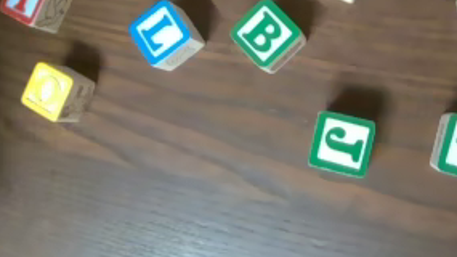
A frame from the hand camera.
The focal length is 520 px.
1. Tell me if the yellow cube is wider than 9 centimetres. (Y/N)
N
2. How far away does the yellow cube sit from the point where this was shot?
Close to 32.8 centimetres.
